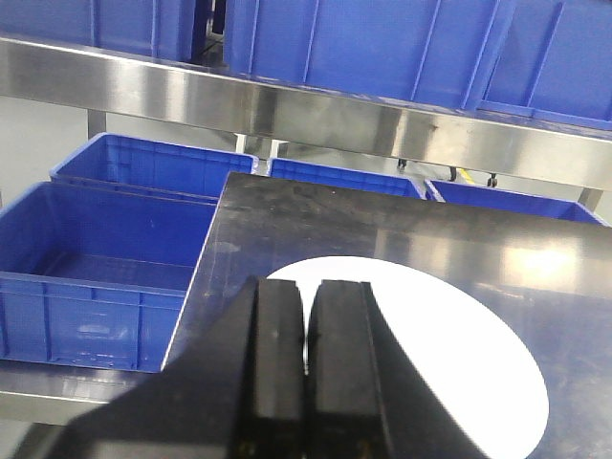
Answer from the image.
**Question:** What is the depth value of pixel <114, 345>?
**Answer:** 75.7 centimetres

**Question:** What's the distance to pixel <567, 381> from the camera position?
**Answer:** 32.3 centimetres

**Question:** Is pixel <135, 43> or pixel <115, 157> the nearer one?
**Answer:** pixel <135, 43>

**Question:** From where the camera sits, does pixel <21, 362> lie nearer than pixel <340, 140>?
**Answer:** nope

